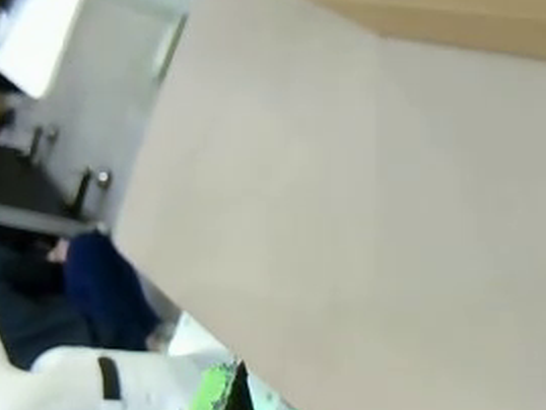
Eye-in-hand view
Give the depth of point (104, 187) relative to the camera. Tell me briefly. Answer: Point (104, 187) appears at a camera distance of 121.8 inches.
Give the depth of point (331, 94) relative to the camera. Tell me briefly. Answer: Point (331, 94) appears at a camera distance of 27.0 inches.
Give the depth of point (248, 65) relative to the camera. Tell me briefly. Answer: Point (248, 65) appears at a camera distance of 31.5 inches.
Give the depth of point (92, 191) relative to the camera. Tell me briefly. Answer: Point (92, 191) appears at a camera distance of 123.9 inches.
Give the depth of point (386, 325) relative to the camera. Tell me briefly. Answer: Point (386, 325) appears at a camera distance of 23.0 inches.
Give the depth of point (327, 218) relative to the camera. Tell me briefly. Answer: Point (327, 218) appears at a camera distance of 26.0 inches.
